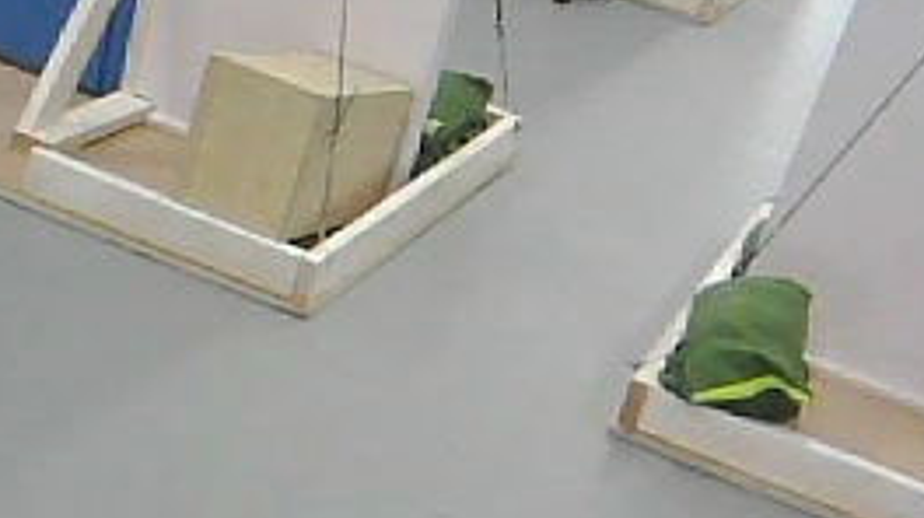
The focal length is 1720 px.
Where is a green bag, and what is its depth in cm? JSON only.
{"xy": [736, 362], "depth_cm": 256.3}
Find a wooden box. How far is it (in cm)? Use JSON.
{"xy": [271, 176], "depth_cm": 277.7}
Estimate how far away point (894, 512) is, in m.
2.53
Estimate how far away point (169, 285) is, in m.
2.75
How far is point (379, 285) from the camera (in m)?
2.96
